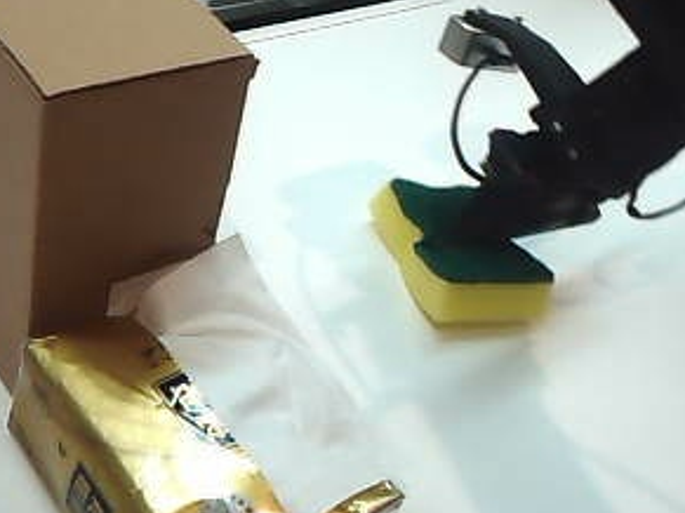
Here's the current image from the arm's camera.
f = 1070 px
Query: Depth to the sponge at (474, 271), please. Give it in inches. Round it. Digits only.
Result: 23
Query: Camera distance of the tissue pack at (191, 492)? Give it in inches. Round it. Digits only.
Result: 15
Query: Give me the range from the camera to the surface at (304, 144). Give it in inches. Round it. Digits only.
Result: 27
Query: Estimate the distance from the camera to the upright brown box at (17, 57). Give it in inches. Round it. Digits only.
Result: 15
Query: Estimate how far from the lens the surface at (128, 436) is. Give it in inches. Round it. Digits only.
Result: 16
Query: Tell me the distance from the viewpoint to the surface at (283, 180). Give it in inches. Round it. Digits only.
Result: 26
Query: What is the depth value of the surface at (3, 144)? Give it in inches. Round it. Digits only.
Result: 16
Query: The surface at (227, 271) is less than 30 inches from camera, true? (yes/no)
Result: yes
